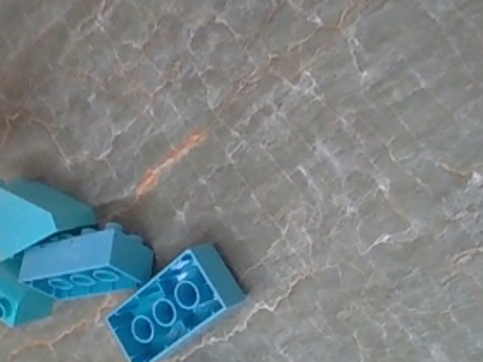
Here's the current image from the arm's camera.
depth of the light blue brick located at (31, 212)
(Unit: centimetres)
around 34.5 centimetres

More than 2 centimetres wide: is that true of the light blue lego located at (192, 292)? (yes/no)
yes

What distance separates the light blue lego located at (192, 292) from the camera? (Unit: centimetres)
around 31.1 centimetres

